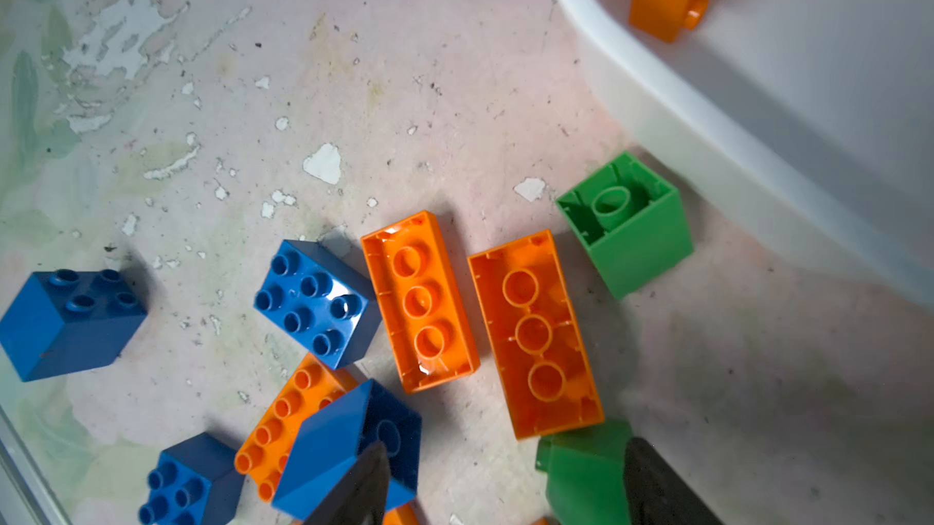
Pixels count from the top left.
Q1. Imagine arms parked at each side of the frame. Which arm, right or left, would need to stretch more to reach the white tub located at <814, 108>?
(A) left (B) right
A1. A

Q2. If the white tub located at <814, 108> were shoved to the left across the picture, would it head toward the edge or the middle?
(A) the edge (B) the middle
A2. B

